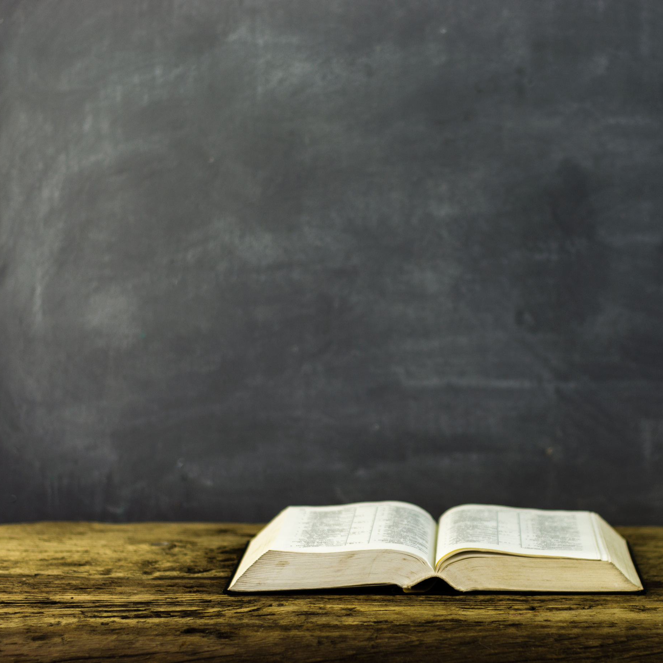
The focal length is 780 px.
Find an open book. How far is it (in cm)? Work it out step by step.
Location: (438, 550)
Edges: (247, 550), (629, 553)
Size in pixels = sqrt((629 - 247)^2 + (553 - 550)^2) = 382 px
Real size ≈ 28.5 cm
Distance = focal length * real size / size in pixels = 780 * 28.5 / 382 = 58.2 cm
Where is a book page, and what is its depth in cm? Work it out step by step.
Location: (516, 532)
Edges: (439, 528), (596, 536)
Size in pixels = sqrt((596 - 439)^2 + (536 - 528)^2) = 157 px
Real size ≈ 12.5 cm
Distance = focal length * real size / size in pixels = 780 * 12.5 / 157 = 62.1 cm
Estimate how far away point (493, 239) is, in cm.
82.3
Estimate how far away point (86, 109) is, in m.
0.842
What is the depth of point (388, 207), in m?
0.828
